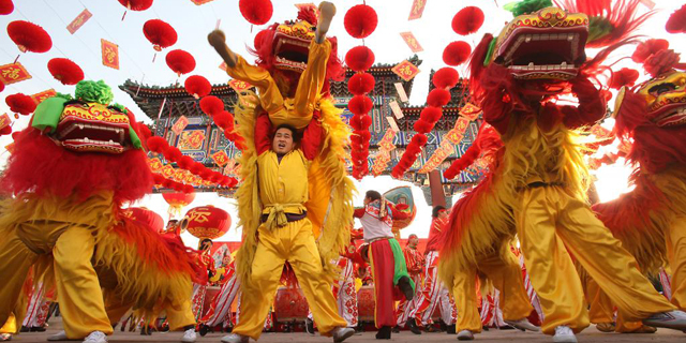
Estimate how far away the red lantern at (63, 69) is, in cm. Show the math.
Endpoints: (49, 60), (80, 81)
Actual size: about 39.5 cm
Size in the image = sqrt((80 - 49)^2 + (81 - 60)^2) = 37 px
Focal length: about 350 px
Depth = focal length * actual size / size in the image = 350 * 39.5 / 37 = 373.6 cm
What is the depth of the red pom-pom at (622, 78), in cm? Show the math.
Endpoints: (608, 82), (639, 73)
Actual size: about 31.0 cm
Size in the image = sqrt((639 - 608)^2 + (82 - 73)^2) = 32 px
Depth = focal length * actual size / size in the image = 350 * 31.0 / 32 = 339.1 cm
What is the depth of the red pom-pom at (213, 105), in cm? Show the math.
Endpoints: (199, 105), (224, 105)
Actual size: about 33.9 cm
Size in the image = 224 - 199 = 25 px
Depth = focal length * actual size / size in the image = 350 * 33.9 / 25 = 474.6 cm
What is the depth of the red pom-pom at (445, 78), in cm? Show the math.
Endpoints: (431, 78), (459, 77)
Actual size: about 37.2 cm
Size in the image = sqrt((459 - 431)^2 + (78 - 77)^2) = 28 px
Depth = focal length * actual size / size in the image = 350 * 37.2 / 28 = 465.0 cm
